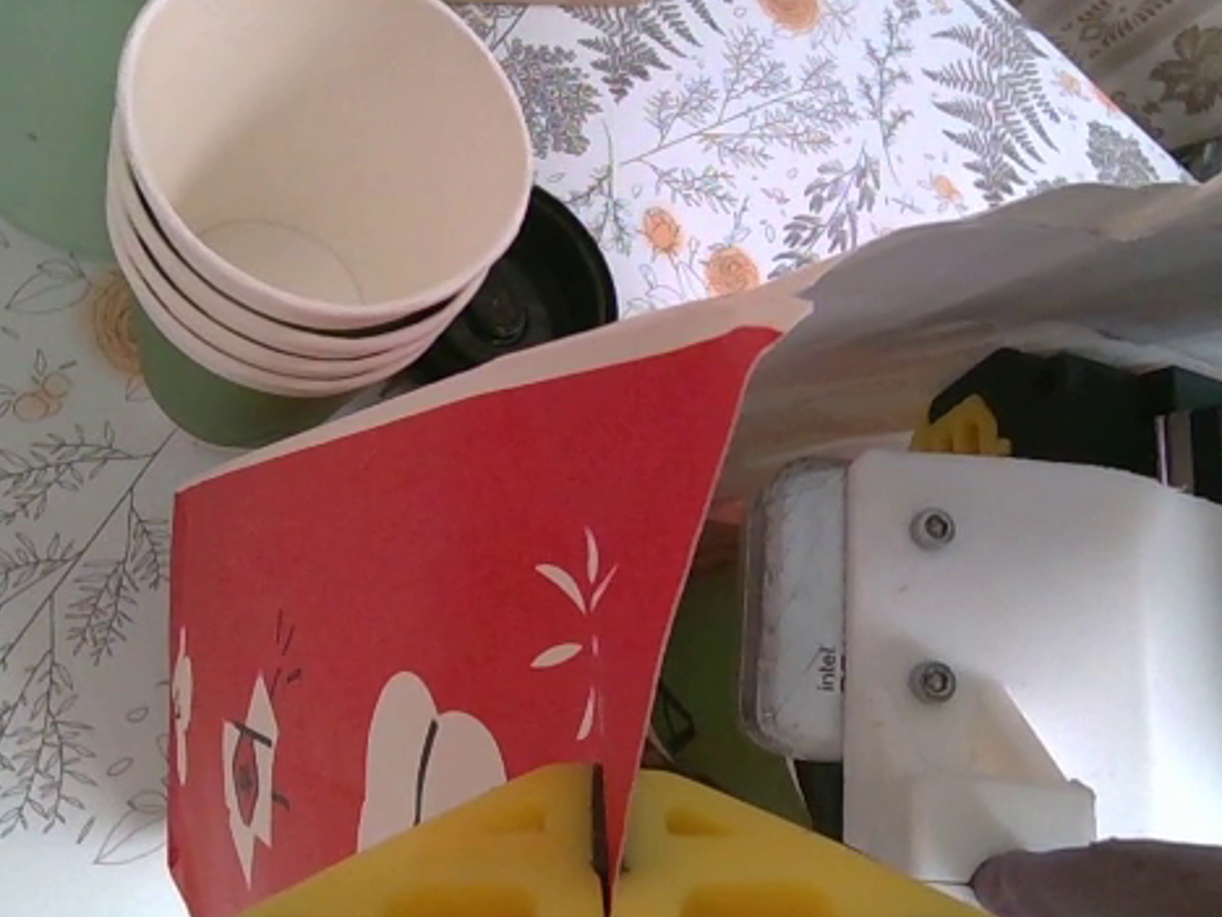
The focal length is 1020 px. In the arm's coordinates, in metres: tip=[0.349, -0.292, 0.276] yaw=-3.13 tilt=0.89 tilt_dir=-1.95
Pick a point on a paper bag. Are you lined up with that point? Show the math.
Paper bag: pixel (434, 578)
Spot straight below the gripper: (255, 825)
Gap right in the picture ~ -0.009 m, ignoring height (the point only appears right of the landing spot because of the viewpoint)
Gap up in the picture ~ 0.028 m
Picture right, in the arm's axes = (cos(yaw), sin(yaw)) = (cos(-3.13), sin(-3.13)) = (-1.000, -0.012)
Picture up, in the arm's axes = (-sin(yaw), cos(yaw)) = (0.012, -1.000)
Move = gap right * picture right + gap up * picture up = -0.009 * (-1.000, -0.012) + 0.028 * (0.012, -1.000) = (0.009, -0.028) m
New position = tip + move = (0.349, -0.292) + (0.009, -0.028) = (0.358, -0.320) m
Distance to move = sqrt(0.009**2 + (-0.028)**2) = 0.029 m
Lined up (within 0.02 m)? 0.029 >= 0.02, so no
